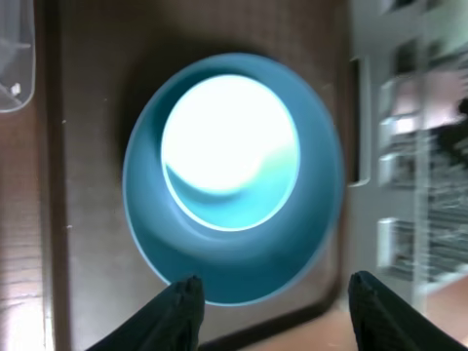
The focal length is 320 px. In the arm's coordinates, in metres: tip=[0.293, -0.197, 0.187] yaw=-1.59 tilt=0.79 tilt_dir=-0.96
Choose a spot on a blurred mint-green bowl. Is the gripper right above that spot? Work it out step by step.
Blurred mint-green bowl: pixel (466, 19)
Going straight down, the gripper lands at: (132, 220)
Error right in the image ≈ 0.365 m
Error up in the image ≈ 0.218 m
Image right, in the arm's axes = (cos(yaw), sin(yaw)) = (cos(-1.59), sin(-1.59)) = (-0.019, -1.000)
Image up, in the arm's axes = (-sin(yaw), cos(yaw)) = (1.000, -0.019)
Move = error right * image right + error up * image up = 0.365 * (-0.019, -1.000) + 0.218 * (1.000, -0.019) = (0.211, -0.369) m
Target = tip + move = (0.293, -0.197) + (0.211, -0.369) = (0.504, -0.566) m
Distance to move = sqrt(0.211^2 + (-0.369)^2) = 0.425 m
Lined up (within 0.02 m)? 0.425 >= 0.02, so no
